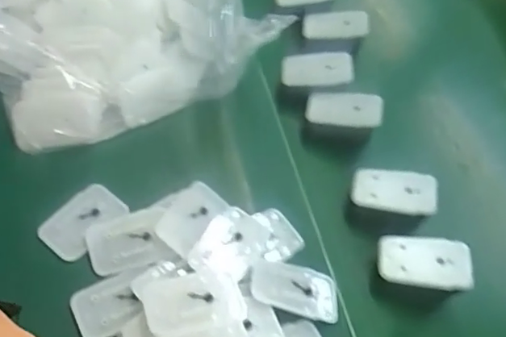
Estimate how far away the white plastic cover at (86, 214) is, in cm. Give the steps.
Edges: (51, 250), (112, 193)
Physical span ≈ 7.0 cm
Span in pixels = sqrt((112 - 51)^2 + (250 - 193)^2) = 83 px
Focal length ≈ 540 px
Depth = focal length * physical span / span in pixels = 540 * 7.0 / 83 = 45.5 cm
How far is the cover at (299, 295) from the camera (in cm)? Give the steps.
Edges: (250, 274), (337, 302)
Physical span ≈ 7.3 cm
Span in pixels = sqrt((337 - 250)^2 + (302 - 274)^2) = 91 px
Depth = focal length * physical span / span in pixels = 540 * 7.3 / 91 = 43.3 cm
